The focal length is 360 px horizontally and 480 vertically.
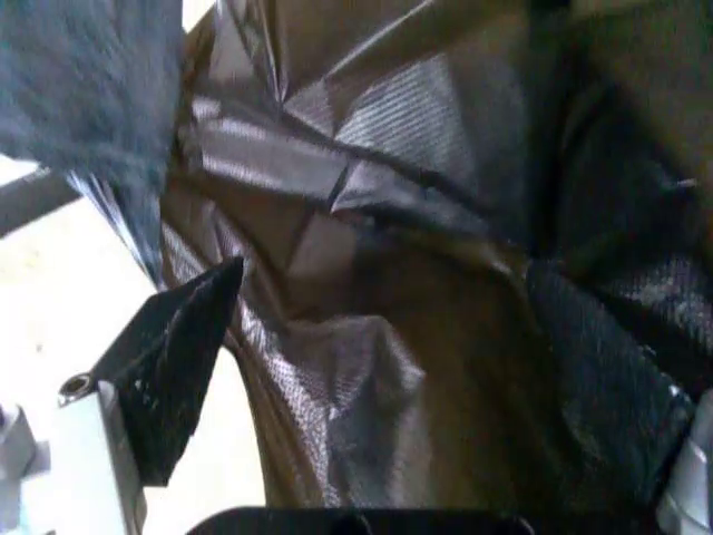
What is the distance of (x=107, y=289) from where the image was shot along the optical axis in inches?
17.59

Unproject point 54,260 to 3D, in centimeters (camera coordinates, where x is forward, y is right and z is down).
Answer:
(46.4, -38.9, -0.7)

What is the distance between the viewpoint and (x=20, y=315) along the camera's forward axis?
1.462 feet

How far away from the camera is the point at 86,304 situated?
442mm

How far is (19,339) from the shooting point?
1.432 feet

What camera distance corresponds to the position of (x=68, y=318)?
440 mm

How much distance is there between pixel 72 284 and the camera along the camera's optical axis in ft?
1.482

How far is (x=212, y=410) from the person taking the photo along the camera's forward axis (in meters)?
0.391

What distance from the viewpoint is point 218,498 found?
1.192 ft

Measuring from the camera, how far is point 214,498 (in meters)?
0.364
